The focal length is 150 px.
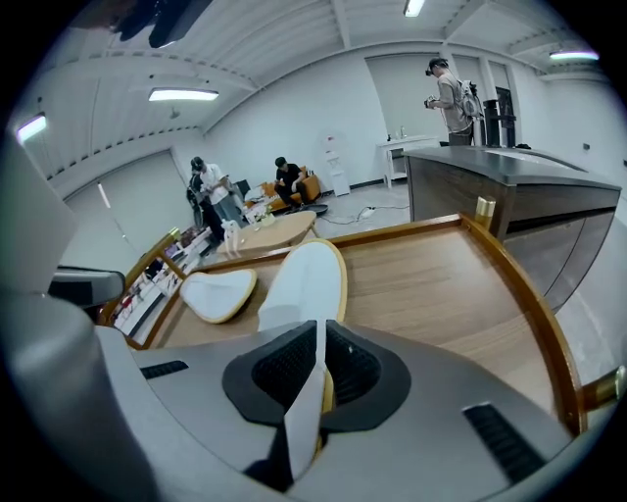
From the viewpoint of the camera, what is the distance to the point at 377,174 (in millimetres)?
2613

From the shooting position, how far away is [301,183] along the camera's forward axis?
2.476m

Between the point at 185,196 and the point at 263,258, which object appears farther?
the point at 185,196

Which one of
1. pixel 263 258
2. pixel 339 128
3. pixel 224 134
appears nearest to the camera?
pixel 263 258

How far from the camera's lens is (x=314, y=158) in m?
2.730

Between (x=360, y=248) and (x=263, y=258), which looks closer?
(x=360, y=248)

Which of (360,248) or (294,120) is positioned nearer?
(360,248)

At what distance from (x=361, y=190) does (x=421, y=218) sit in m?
2.450

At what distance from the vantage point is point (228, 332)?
0.572 feet

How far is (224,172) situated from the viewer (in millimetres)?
3205

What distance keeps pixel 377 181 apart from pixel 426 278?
3.108 metres

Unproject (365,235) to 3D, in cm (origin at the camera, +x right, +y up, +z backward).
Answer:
(6.6, 2.2, -21.0)

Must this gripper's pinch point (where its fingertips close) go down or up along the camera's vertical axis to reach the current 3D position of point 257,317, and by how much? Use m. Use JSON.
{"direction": "down", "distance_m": 0.036}

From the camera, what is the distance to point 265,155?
2.854 meters

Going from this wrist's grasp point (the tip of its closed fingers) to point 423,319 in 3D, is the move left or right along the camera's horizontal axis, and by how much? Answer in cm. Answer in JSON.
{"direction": "right", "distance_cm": 10.0}

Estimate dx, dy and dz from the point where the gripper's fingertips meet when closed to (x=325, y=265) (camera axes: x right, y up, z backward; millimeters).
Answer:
(13, 36, -64)

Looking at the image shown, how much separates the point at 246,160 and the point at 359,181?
2.639 m

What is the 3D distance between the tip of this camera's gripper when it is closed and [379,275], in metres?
0.100

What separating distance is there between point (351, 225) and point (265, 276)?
1548 millimetres

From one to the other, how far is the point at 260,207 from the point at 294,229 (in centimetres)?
42.6

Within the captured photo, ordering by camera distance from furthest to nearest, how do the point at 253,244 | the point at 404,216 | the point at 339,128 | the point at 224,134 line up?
the point at 224,134, the point at 339,128, the point at 404,216, the point at 253,244

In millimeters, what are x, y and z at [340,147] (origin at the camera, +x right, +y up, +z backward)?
(376, 1973, -2493)

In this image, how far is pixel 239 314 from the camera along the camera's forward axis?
7.71 inches

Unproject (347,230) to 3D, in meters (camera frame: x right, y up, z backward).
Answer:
(0.296, 0.222, -1.628)

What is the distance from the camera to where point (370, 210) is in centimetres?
179.8

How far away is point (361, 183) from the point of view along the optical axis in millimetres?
2801

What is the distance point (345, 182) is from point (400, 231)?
9.042ft
